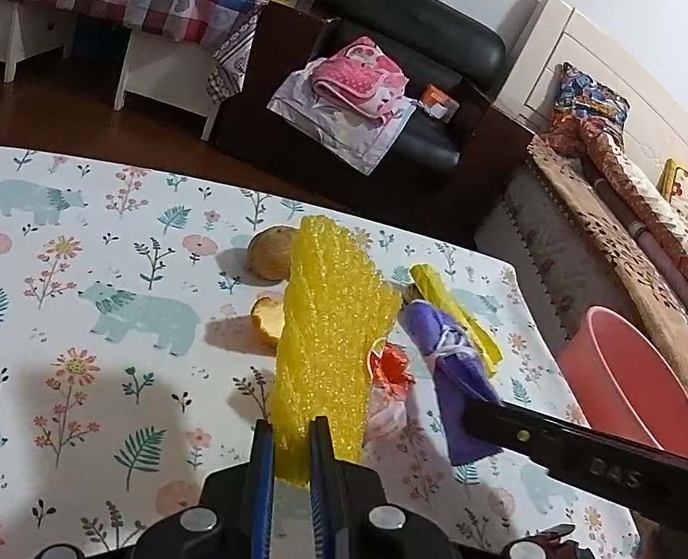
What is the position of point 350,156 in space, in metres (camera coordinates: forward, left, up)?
(1.334, -0.025, 0.371)

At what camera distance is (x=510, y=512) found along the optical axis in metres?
0.23

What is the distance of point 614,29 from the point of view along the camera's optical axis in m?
1.62

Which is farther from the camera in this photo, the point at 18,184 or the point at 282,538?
the point at 18,184

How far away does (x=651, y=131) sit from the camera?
1757 mm

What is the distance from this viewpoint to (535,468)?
0.889 feet

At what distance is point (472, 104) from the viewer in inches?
56.02

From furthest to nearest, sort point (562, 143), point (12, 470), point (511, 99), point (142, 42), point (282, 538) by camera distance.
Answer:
point (511, 99) → point (562, 143) → point (142, 42) → point (282, 538) → point (12, 470)

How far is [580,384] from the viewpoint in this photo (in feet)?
1.20

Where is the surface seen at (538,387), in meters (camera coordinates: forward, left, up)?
(0.341, -0.161, -0.084)

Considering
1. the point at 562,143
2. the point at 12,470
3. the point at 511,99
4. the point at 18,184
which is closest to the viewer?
the point at 12,470

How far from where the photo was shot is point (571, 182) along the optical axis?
1.23 metres

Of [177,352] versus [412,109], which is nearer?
[177,352]

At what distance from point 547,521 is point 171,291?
0.886ft

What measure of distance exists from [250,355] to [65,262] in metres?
0.12

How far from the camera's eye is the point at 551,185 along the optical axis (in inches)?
46.37

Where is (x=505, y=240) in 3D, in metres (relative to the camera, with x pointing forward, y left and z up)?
(1.338, -0.497, 0.124)

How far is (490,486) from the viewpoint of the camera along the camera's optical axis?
0.24 metres

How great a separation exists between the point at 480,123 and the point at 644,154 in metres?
1.20

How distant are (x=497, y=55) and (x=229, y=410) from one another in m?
1.92

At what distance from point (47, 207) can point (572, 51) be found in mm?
2069

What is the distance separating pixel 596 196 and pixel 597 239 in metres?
0.44

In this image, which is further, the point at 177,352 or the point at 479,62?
the point at 479,62
